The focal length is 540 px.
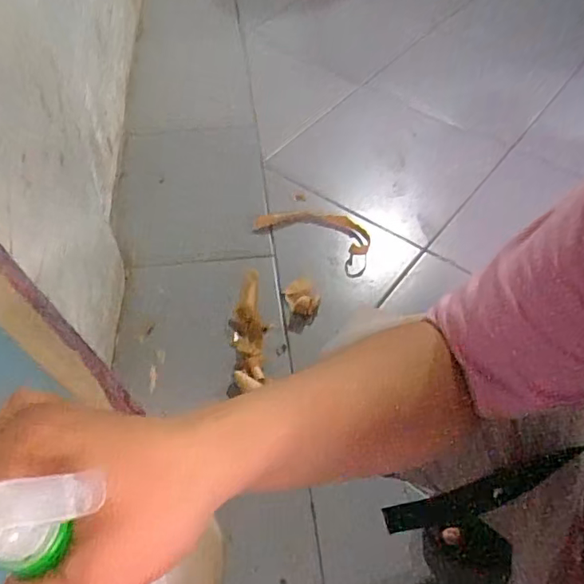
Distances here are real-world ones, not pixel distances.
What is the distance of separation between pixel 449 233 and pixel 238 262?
1.344 ft

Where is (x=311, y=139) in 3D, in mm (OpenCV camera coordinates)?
(43, -340, 1197)

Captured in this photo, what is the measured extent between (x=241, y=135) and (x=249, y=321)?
20.72 inches

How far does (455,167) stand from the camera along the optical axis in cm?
127.5

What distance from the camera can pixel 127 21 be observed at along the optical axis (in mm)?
1138

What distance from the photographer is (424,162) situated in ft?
4.065

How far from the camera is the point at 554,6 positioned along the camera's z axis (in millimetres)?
1186

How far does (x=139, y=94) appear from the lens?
1.403 m

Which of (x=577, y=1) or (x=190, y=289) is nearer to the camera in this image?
(x=190, y=289)

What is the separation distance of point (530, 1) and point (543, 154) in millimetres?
338

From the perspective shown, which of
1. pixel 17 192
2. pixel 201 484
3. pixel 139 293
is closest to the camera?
pixel 201 484

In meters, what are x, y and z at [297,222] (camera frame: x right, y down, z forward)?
(0.012, -0.133, 1.037)

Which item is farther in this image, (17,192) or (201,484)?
(17,192)

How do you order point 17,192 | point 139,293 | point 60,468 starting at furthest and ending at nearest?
point 139,293
point 17,192
point 60,468

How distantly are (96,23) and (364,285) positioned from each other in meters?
0.753

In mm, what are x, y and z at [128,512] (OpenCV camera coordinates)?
(-57, 78, 190)

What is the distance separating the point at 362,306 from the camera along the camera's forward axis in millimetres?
956

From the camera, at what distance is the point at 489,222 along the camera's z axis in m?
1.059

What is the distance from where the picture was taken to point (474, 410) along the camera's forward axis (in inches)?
12.79

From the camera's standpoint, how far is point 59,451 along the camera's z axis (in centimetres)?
19.0

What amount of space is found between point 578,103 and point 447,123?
0.284 metres

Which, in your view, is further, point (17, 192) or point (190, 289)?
point (190, 289)

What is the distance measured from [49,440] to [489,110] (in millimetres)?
1372
